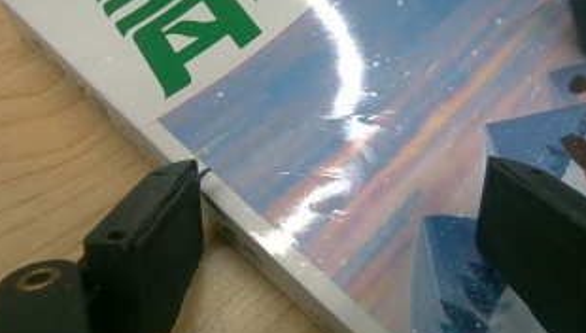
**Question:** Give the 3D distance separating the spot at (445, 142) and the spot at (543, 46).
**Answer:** 5.1 centimetres

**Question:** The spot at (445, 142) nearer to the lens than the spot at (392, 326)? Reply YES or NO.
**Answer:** NO

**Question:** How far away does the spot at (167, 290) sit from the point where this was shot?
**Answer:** 7.5 centimetres

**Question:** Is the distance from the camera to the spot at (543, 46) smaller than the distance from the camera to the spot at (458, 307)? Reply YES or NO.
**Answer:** NO

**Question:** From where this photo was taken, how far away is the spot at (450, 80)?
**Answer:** 11.3 centimetres

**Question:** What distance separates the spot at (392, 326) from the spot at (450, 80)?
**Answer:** 6.8 centimetres

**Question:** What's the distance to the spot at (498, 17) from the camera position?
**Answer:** 12.4 centimetres

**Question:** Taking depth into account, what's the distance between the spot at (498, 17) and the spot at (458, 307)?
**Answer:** 9.0 centimetres

